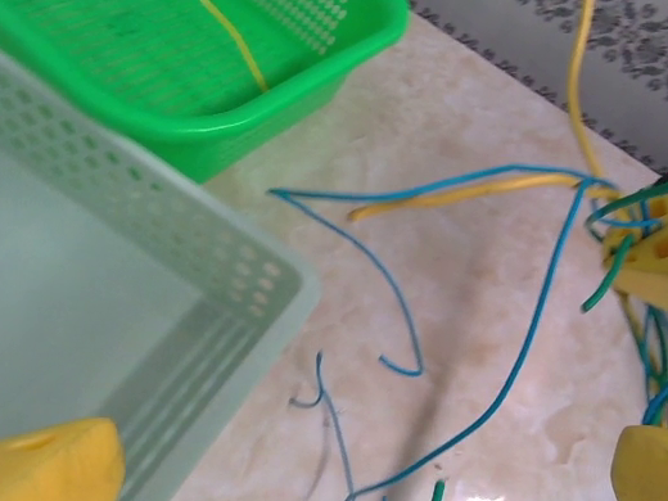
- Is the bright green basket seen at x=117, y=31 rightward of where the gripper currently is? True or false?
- false
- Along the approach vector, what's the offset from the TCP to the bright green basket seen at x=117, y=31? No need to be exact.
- 15 inches
